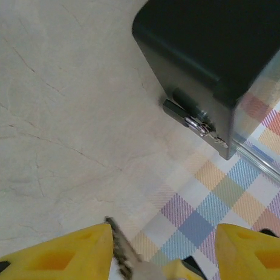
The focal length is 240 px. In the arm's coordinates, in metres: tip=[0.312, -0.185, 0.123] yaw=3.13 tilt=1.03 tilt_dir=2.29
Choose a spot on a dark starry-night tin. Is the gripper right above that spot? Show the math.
Dark starry-night tin: at (226, 42)
Spot straight below the gripper: (11, 92)
Offset right in the picture ≈ 0.096 m
Offset up in the picture ≈ 0.005 m
Picture right, in the arm's axes = (cos(yaw), sin(yaw)) = (cos(3.13), sin(3.13)) = (-1.000, 0.012)
Picture up, in the arm's axes = (-sin(yaw), cos(yaw)) = (-0.012, -1.000)
Move = offset right * picture right + offset up * picture up = 0.096 * (-1.000, 0.012) + 0.005 * (-0.012, -1.000) = (-0.096, -0.004) m
New position = tip + move = (0.312, -0.185) + (-0.096, -0.004) = (0.216, -0.189) m
Length of the move = sqrt((-0.096)^2 + (-0.004)^2) = 0.096 m
Lined up (within 0.02 m)? 0.096 >= 0.02, so no
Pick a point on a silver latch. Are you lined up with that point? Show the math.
Silver latch: at (195, 124)
Spot straight below the gripper: (11, 92)
Offset right in the picture ≈ 0.106 m
Offset up in the picture ≈ -0.111 m
Picture right, in the arm's axes = (cos(yaw), sin(yaw)) = (cos(3.13), sin(3.13)) = (-1.000, 0.012)
Picture up, in the arm's axes = (-sin(yaw), cos(yaw)) = (-0.012, -1.000)
Move = offset right * picture right + offset up * picture up = 0.106 * (-1.000, 0.012) + (-0.111) * (-0.012, -1.000) = (-0.105, 0.112) m
New position = tip + move = (0.312, -0.185) + (-0.105, 0.112) = (0.207, -0.073) m
Length of the move = sqrt((-0.105)^2 + 0.112^2) = 0.154 m
Lined up (within 0.02 m)? 0.154 >= 0.02, so no
